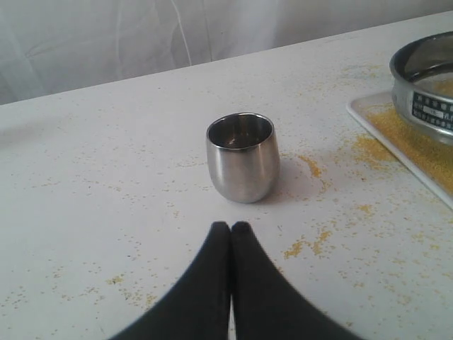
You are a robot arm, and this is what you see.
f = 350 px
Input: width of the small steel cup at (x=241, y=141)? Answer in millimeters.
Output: 68 mm
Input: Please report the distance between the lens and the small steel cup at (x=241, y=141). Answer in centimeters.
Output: 36.7 cm
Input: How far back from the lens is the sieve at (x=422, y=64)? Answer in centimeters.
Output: 45.6 cm
